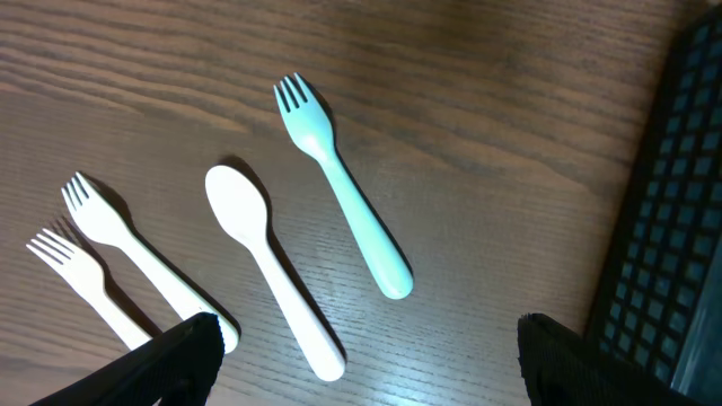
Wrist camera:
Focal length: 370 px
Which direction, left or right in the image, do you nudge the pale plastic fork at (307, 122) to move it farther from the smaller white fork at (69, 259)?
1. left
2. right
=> 2
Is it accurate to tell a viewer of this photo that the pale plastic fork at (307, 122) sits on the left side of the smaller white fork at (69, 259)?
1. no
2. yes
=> 1
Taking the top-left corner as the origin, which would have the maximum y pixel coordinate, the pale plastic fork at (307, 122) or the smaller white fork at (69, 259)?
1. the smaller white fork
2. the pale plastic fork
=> 1
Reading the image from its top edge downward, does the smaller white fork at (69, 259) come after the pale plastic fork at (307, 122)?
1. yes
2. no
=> 1
